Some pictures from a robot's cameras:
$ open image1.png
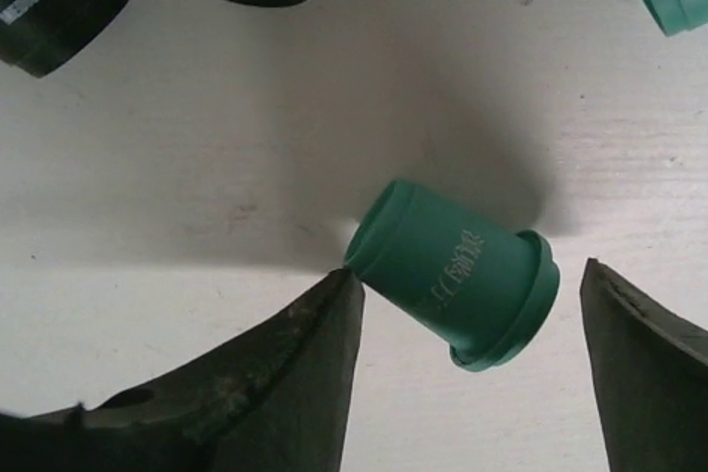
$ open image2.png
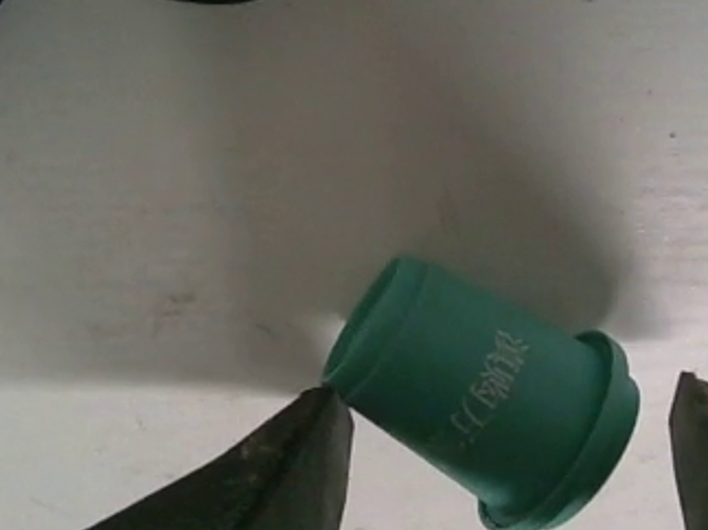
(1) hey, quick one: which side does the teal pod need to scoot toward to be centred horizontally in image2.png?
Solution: left
